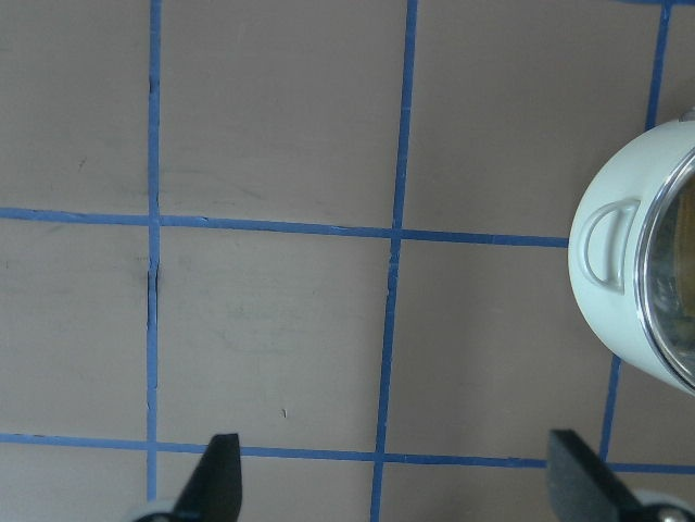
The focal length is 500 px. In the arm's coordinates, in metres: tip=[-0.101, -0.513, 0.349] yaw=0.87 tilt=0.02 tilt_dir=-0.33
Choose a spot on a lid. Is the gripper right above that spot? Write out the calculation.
Lid: pixel (665, 274)
Spot straight below the gripper: (360, 276)
Gap right in the image ≈ 0.293 m
Gap up in the image ≈ 0.003 m
Image right, in the arm's axes = (cos(yaw), sin(yaw)) = (cos(0.87), sin(0.87)) = (0.645, 0.764)
Image up, in the arm's axes = (-sin(yaw), cos(yaw)) = (-0.764, 0.645)
Move = gap right * image right + gap up * image up = 0.293 * (0.645, 0.764) + 0.003 * (-0.764, 0.645) = (0.187, 0.226) m
New position = tip + move = (-0.101, -0.513) + (0.187, 0.226) = (0.086, -0.287) m
Length of the move = sqrt(0.187^2 + 0.226^2) = 0.293 m
Lined up (within 0.02 m)? 0.293 >= 0.02, so no
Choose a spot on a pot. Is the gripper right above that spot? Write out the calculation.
Pot: pixel (631, 255)
Spot straight below the gripper: (360, 276)
Gap right in the image ≈ 0.204 m
Gap up in the image ≈ 0.034 m
Image right, in the arm's axes = (cos(yaw), sin(yaw)) = (cos(0.87), sin(0.87)) = (0.645, 0.764)
Image up, in the arm's axes = (-sin(yaw), cos(yaw)) = (-0.764, 0.645)
Move = gap right * image right + gap up * image up = 0.204 * (0.645, 0.764) + 0.034 * (-0.764, 0.645) = (0.106, 0.178) m
New position = tip + move = (-0.101, -0.513) + (0.106, 0.178) = (0.005, -0.335) m
Length of the move = sqrt(0.106^2 + 0.178^2) = 0.207 m
Lined up (within 0.02 m)? 0.207 >= 0.02, so no
